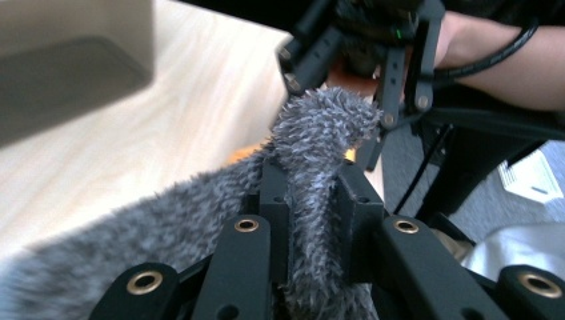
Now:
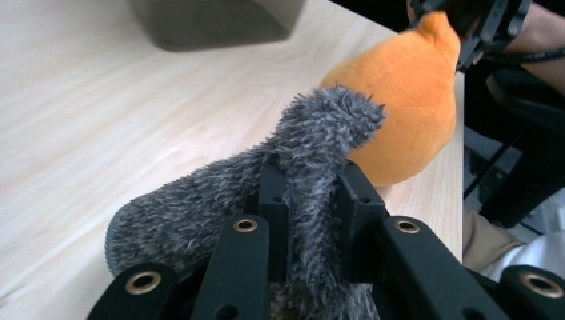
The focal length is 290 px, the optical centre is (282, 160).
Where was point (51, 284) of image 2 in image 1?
out of view
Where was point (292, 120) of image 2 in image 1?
moved
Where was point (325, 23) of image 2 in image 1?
[202, 46]
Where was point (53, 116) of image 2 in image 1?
out of view
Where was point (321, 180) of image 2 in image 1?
moved
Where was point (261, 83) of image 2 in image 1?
[110, 172]
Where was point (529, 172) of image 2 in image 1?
[459, 163]
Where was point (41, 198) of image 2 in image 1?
out of view
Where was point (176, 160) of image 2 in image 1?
out of view
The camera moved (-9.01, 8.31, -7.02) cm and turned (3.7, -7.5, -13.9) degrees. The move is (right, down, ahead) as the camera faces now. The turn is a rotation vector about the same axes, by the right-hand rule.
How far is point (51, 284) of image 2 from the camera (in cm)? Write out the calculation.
In image 1: out of view, so can't triangulate
Depth: about 16.5 cm
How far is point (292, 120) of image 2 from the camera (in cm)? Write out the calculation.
In image 1: it moved, so can't triangulate
Depth: about 11.4 cm
